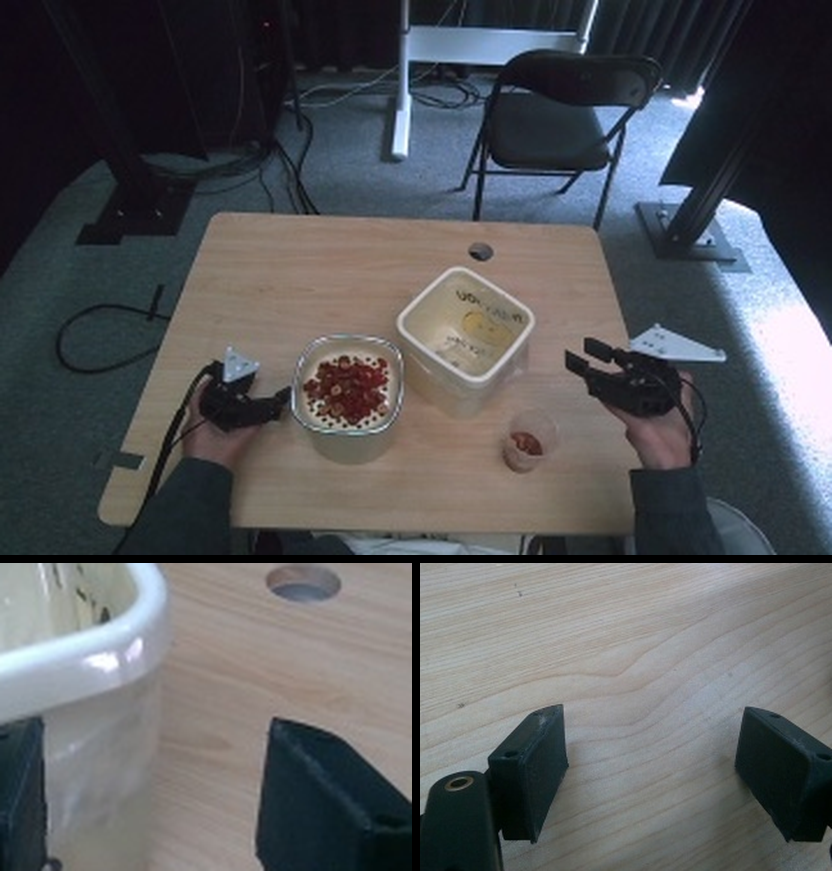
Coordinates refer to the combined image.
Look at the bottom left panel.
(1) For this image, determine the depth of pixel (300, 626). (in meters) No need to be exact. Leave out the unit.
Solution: 0.42
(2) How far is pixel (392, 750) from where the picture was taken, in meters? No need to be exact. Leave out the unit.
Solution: 0.35
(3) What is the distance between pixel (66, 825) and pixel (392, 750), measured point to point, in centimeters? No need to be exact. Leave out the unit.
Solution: 19
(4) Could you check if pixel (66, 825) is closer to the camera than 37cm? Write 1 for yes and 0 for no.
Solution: 1
